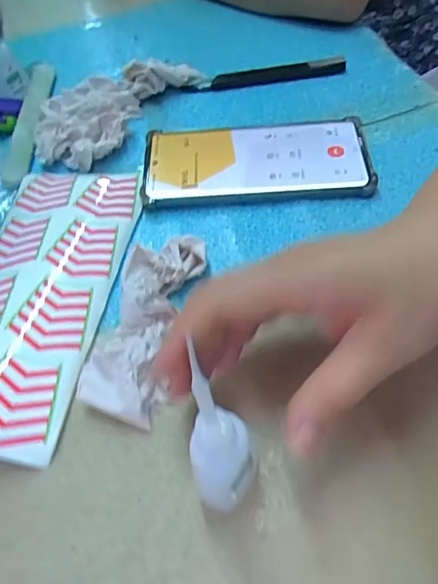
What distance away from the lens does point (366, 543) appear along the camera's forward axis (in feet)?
0.680

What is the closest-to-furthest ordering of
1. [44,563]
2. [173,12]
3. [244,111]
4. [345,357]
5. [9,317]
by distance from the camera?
[345,357]
[44,563]
[9,317]
[244,111]
[173,12]

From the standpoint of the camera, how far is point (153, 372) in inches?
10.09

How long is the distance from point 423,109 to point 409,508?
314 mm

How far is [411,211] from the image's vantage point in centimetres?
22.7

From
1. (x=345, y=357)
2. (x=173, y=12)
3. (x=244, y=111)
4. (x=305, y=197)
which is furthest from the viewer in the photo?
(x=173, y=12)

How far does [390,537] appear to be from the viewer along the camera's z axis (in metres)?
0.207

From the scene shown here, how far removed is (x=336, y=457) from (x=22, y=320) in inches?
7.33

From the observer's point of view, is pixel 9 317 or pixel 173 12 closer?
pixel 9 317

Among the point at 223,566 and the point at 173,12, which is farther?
the point at 173,12

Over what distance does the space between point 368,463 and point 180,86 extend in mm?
362

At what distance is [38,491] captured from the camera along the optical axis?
23.1 centimetres

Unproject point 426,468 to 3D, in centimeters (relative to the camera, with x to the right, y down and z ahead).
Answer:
(9.7, 8.2, 21.9)

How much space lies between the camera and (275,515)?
215 millimetres

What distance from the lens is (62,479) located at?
234mm

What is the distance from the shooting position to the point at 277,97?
16.46 inches

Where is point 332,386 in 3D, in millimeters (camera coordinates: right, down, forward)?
(46, 38, 190)

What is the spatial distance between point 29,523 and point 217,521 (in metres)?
0.090

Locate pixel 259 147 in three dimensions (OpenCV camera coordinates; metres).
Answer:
(0.031, -0.110, 0.359)

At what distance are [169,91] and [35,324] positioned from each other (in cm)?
27.2

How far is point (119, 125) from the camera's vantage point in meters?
0.383

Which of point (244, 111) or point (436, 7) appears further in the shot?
point (436, 7)

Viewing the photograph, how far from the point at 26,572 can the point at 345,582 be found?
0.141m
